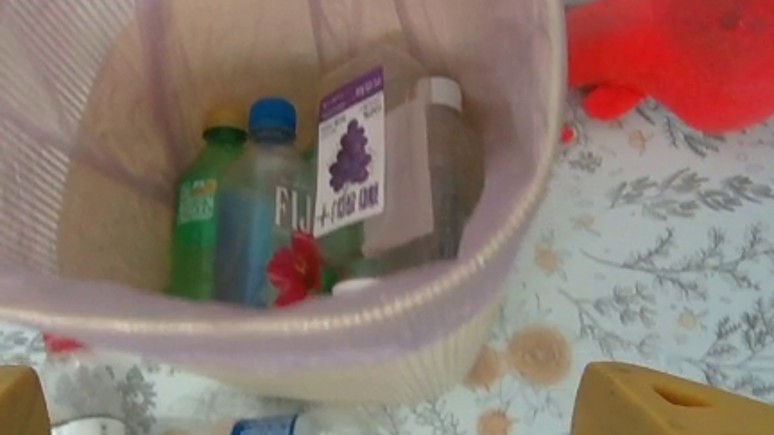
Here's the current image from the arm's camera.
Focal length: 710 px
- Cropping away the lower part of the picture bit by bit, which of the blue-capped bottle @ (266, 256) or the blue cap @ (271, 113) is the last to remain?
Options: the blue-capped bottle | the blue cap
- the blue cap
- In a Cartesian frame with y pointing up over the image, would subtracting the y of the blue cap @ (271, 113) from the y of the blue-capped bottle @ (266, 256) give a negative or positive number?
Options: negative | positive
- negative
